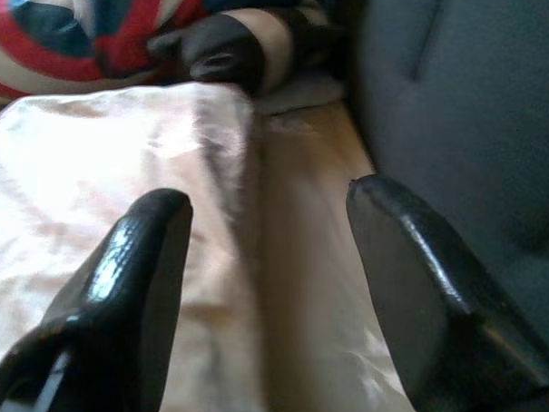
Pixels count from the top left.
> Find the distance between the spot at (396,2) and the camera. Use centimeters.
45.9 centimeters
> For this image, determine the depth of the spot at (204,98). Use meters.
0.468 meters
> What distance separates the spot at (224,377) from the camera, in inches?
9.5 inches
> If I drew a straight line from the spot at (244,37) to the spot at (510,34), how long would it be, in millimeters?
368 millimeters
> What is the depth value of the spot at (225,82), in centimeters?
52.6 centimeters
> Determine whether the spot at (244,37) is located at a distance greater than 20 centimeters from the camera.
Yes
